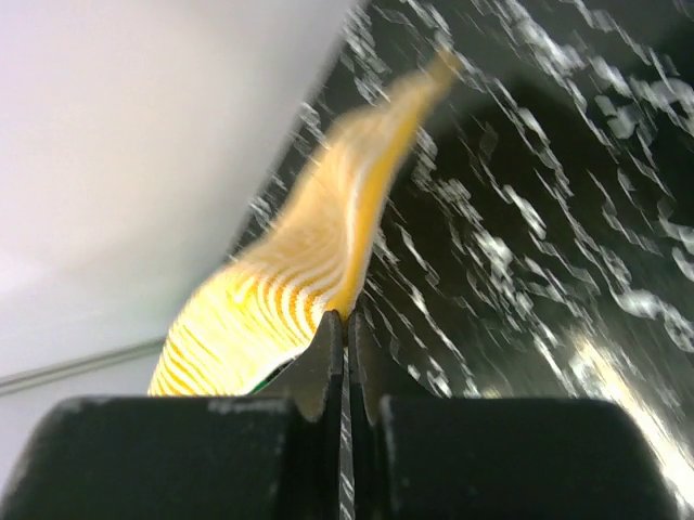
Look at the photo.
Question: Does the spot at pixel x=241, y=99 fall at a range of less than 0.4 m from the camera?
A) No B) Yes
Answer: A)

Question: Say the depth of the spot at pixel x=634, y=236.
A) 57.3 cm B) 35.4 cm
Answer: B)

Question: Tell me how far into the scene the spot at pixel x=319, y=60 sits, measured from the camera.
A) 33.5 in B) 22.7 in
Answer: B)

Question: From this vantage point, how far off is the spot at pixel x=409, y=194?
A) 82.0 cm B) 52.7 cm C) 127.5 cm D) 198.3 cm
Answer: B)

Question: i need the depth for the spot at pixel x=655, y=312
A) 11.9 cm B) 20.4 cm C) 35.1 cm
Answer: C)

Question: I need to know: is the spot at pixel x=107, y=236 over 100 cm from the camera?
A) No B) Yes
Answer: A)

